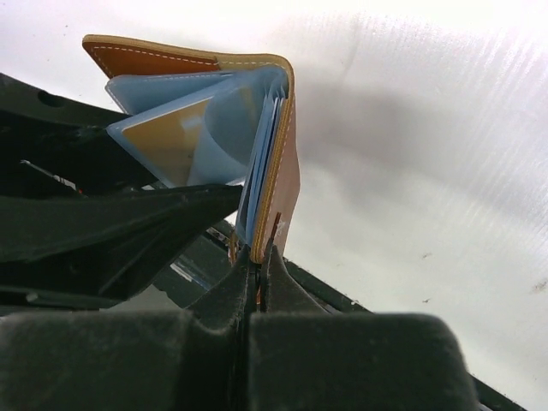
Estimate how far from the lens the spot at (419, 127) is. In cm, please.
19.6 centimetres from the camera.
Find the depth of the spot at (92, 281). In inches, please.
That's 5.0 inches.
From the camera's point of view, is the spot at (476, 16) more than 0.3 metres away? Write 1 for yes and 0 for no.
0
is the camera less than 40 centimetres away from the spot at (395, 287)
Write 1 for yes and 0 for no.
1
